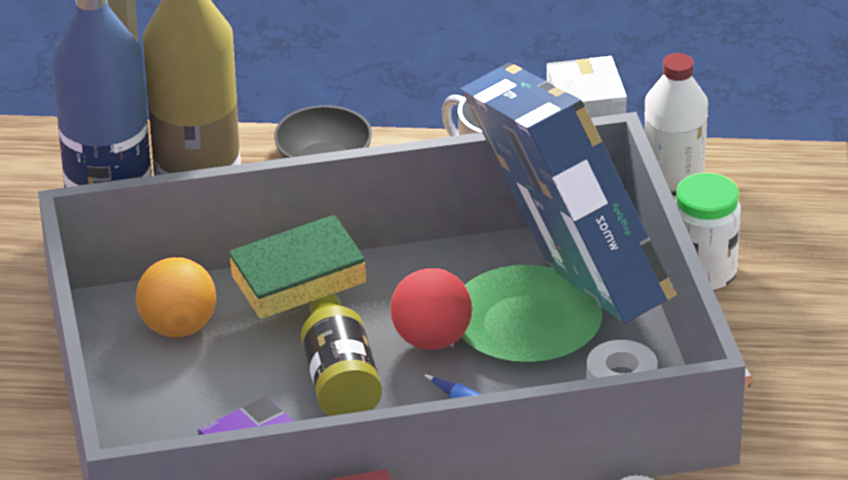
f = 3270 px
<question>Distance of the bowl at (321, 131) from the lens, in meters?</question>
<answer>~3.44 meters.</answer>
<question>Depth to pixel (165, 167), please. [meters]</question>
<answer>~3.25 meters.</answer>
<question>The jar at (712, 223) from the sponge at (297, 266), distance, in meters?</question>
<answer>~0.41 meters.</answer>
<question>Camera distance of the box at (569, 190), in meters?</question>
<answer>~2.95 meters.</answer>
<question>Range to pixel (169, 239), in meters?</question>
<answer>~3.23 meters.</answer>
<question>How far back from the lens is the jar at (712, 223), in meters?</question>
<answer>~3.18 meters.</answer>
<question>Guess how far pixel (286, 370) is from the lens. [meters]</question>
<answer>~3.15 meters.</answer>
